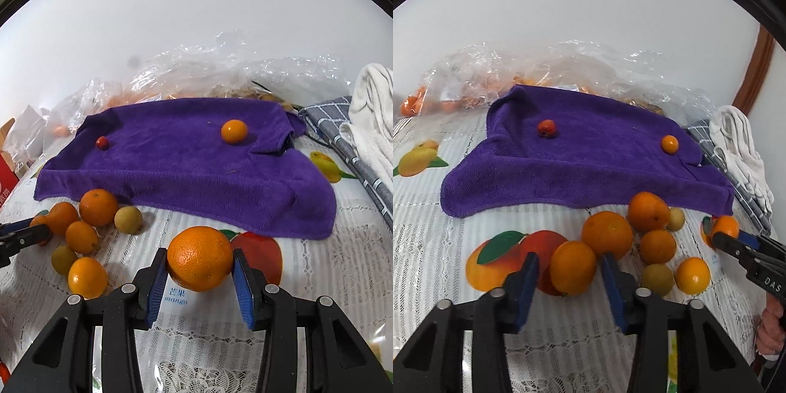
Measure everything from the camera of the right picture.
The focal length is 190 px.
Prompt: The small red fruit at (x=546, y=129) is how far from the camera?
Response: 20.8cm

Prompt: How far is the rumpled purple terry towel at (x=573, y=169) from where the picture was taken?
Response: 14.6cm

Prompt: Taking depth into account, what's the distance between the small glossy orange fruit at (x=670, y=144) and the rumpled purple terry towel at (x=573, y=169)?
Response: 21.3cm

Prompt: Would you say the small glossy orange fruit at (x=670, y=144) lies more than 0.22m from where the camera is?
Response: yes

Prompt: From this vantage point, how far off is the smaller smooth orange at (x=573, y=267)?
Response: 10.4cm

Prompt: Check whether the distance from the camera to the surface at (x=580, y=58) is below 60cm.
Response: yes

